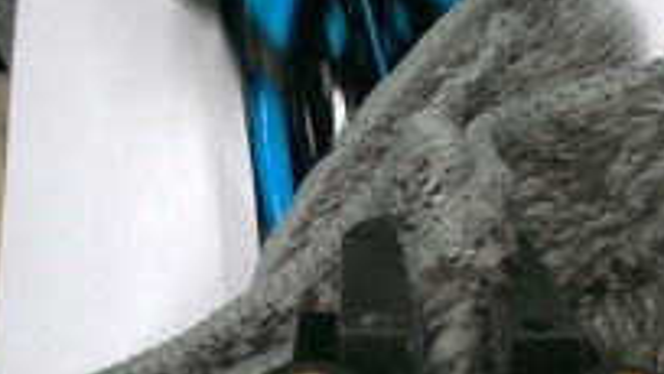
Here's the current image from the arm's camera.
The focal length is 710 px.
What's the range from the camera to the point at (382, 193)? (Unit: cm) Just the number.
9.7

Of the point at (642, 304) and the point at (43, 102), which has the smaller depth?
point at (642, 304)

How much further from the camera does the point at (14, 102) appear to be than the grey fuzzy knitted cloth located at (577, 173)? (Unit: cm) Just the number.
10.2

Out of the point at (454, 258) and the point at (372, 151), which is closer in?
point at (454, 258)

From the camera, how far is the point at (473, 365)? (Unit: cm) Just the number.
7.6

